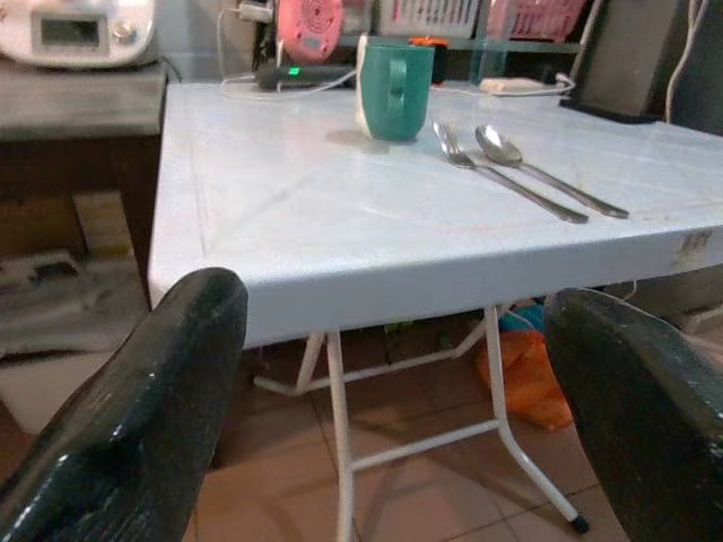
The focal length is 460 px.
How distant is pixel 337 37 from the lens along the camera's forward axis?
855 millimetres

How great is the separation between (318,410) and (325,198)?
0.85 meters

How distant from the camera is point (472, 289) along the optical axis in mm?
283

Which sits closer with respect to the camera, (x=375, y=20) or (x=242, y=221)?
(x=242, y=221)

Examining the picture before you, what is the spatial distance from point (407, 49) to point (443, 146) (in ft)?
0.32

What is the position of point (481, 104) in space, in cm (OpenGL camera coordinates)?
(19.6, 27.8, -76.6)

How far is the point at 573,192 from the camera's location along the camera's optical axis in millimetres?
380

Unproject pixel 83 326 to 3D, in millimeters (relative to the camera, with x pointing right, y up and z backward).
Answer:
(-573, -116, -926)

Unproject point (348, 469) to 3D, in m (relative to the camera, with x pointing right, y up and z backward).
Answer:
(-0.028, -0.348, -0.798)

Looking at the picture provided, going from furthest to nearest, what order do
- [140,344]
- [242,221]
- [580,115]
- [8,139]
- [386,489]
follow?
[386,489] → [580,115] → [8,139] → [242,221] → [140,344]

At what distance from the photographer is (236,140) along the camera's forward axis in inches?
19.07

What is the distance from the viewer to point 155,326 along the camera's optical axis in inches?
2.84

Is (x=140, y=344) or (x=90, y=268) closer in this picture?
(x=140, y=344)

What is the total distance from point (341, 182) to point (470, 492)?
0.79 m

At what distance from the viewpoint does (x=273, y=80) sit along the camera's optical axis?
77.1 centimetres

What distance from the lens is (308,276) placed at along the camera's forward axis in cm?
24.4

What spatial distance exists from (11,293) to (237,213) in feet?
3.13

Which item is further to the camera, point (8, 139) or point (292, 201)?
point (8, 139)

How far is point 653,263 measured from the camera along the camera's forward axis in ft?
1.09

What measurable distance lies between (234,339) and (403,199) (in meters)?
0.27

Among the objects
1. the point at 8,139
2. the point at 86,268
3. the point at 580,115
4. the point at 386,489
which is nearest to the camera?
the point at 8,139

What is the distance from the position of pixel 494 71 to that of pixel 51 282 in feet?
3.52

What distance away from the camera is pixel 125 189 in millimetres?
606
